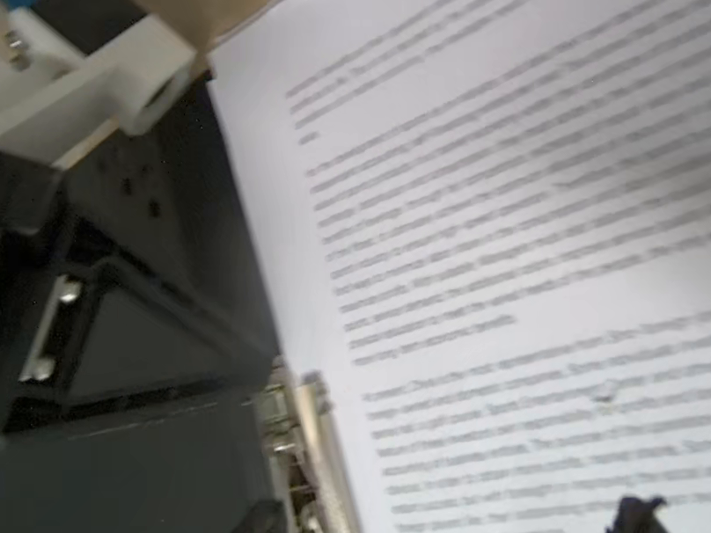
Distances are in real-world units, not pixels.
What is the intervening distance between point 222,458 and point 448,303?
4.91 inches

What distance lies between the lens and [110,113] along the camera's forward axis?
229 millimetres

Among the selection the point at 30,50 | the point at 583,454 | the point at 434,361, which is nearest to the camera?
the point at 583,454

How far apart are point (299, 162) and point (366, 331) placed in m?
0.061

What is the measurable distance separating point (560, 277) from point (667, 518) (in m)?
0.063

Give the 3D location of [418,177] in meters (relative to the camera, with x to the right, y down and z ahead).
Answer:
(0.021, -0.027, 0.185)

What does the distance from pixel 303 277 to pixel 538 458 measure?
0.325ft

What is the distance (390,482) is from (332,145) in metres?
0.107

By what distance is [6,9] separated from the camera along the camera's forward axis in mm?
216

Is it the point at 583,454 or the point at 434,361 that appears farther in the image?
the point at 434,361

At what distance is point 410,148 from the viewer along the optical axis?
186 millimetres

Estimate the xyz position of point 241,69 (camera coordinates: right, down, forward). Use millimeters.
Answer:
(-42, -71, 231)

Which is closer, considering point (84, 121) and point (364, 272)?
point (364, 272)

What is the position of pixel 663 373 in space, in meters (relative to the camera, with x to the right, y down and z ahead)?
(0.079, 0.026, 0.144)

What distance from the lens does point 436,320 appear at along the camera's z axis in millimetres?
186

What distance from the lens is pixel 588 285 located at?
0.505ft

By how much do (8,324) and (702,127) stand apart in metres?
0.195

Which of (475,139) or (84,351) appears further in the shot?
(84,351)

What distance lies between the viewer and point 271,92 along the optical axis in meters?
0.223

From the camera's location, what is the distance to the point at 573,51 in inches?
5.88

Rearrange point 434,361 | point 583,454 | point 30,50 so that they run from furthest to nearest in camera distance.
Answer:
1. point 30,50
2. point 434,361
3. point 583,454

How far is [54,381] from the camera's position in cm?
19.2

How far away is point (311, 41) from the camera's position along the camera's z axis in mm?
208
